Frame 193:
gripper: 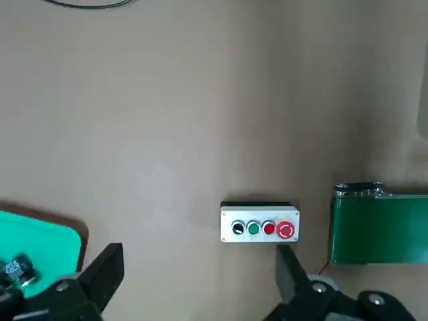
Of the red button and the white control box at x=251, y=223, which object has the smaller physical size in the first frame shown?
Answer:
the red button
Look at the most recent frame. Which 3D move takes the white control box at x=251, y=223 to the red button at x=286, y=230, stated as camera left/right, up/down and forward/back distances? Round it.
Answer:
7 cm right; 1 cm down; 1 cm back
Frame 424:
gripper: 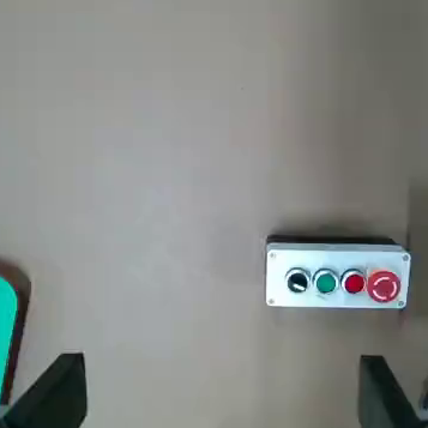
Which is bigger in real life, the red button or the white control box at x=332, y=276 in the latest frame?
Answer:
the white control box
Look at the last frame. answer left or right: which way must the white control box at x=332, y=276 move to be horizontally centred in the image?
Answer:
left
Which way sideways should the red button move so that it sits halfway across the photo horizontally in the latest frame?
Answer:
left
